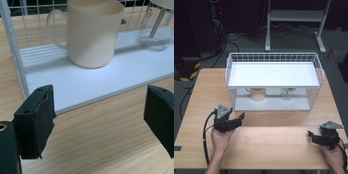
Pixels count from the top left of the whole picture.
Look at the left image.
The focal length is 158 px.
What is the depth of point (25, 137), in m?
0.072
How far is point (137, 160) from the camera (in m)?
0.187
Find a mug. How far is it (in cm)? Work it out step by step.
Pixel: (90, 32)
Edges: (48, 33), (117, 33)
Apparent size = 117 - 48 = 69 px
Real size ≈ 10.5 cm
Distance = focal length × real size / apparent size = 158 × 10.5 / 69 = 24.0 cm
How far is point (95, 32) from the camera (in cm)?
22.1
